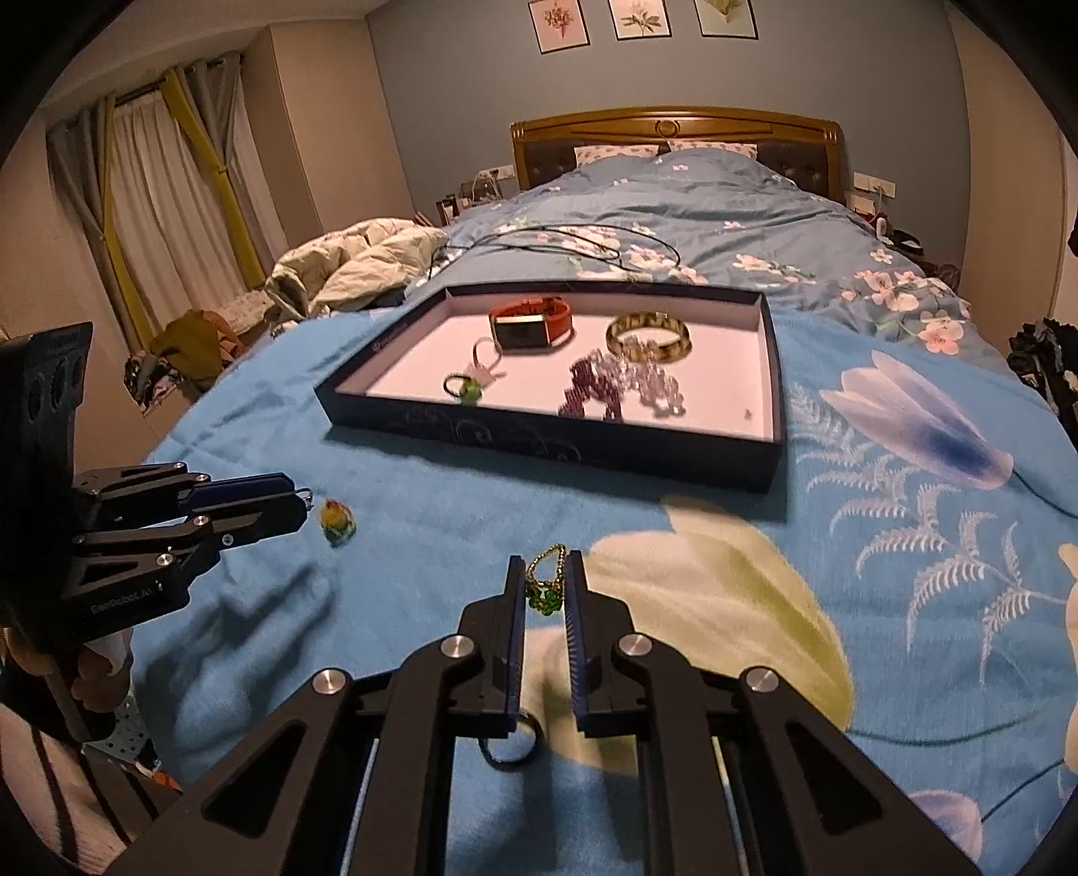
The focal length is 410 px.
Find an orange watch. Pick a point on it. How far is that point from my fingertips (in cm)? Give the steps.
Where the fingertips would meet: pixel (545, 581), depth ≈ 12.9 cm
Orange watch: pixel (529, 323), depth ≈ 29.3 cm
Ahead = object depth - fingertip depth = 29.3 - 12.9 = 16.4 cm
Right of the fingertips ≈ -1.0 cm
Down from the fingertips ≈ -14.2 cm
Distance = √(ahead² + right² + down²) = √(16.4² + (-1.0)² + (-14.2)²) = 21.7 cm
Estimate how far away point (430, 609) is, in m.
0.16
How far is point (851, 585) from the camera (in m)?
0.13
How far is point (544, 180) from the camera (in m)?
1.96
